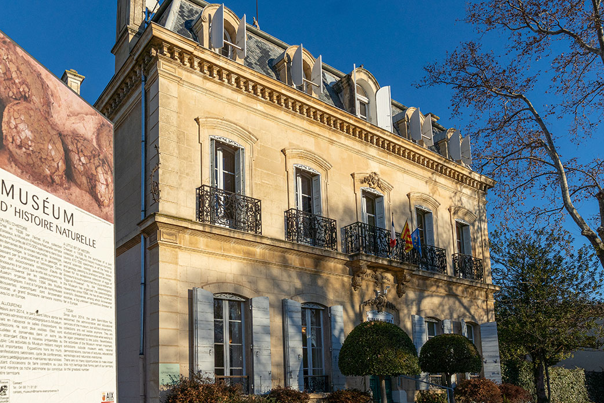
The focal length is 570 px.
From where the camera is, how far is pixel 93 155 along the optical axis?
3.43m

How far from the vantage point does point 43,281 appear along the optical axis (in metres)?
2.71

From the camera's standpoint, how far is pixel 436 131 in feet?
65.9

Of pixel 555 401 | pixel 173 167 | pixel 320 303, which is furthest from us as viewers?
pixel 555 401

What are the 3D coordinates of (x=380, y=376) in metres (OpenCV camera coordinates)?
(1.56, 3.53, 11.55)

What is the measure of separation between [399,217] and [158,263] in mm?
8034

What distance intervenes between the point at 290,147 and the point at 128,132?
3.79m

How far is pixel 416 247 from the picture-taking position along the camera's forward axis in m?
16.2

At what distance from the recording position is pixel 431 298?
1635 cm

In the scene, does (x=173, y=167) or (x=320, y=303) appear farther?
(x=320, y=303)

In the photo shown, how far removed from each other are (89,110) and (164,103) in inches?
308

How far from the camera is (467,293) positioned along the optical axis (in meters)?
17.9

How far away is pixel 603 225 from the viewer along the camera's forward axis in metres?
16.7

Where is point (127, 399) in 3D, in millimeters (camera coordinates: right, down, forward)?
(-3496, 3966, 10927)

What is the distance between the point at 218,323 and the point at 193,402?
214 centimetres

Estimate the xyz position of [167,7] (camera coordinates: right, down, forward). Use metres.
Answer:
(-3.18, -4.55, 13.16)

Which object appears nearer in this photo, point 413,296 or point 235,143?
point 235,143

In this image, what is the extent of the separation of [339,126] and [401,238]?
3.38m

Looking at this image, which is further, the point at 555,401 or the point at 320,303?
the point at 555,401

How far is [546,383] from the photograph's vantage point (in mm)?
20930

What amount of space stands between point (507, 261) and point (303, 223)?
40.3 feet

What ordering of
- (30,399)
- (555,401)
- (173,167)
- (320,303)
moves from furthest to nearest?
(555,401)
(320,303)
(173,167)
(30,399)

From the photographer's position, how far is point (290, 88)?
44.0 feet
